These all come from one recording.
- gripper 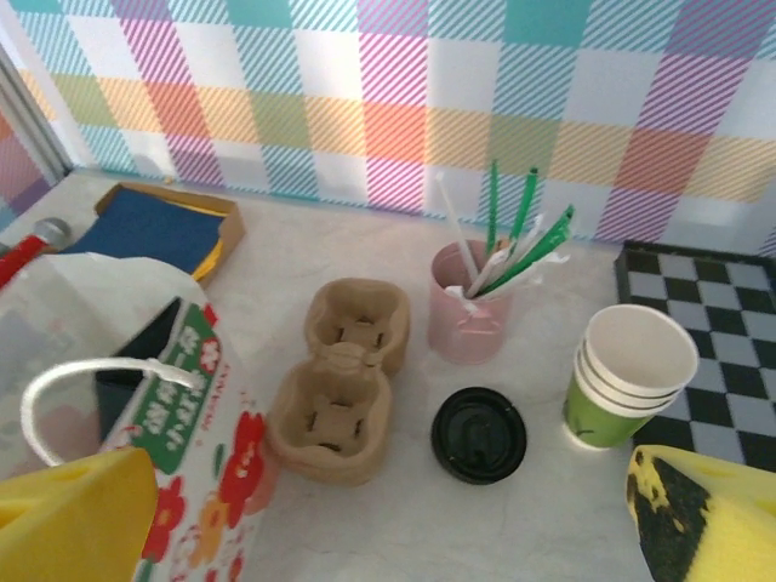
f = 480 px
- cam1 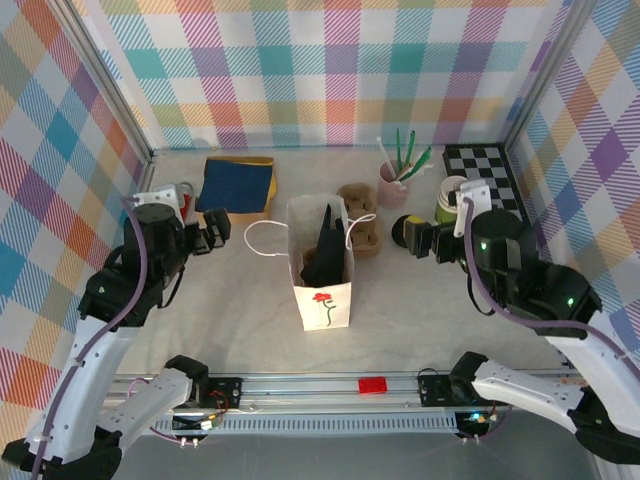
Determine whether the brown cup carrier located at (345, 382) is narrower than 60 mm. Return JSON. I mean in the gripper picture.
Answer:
{"value": false}
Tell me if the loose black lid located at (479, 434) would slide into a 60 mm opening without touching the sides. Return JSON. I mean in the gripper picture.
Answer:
{"value": false}
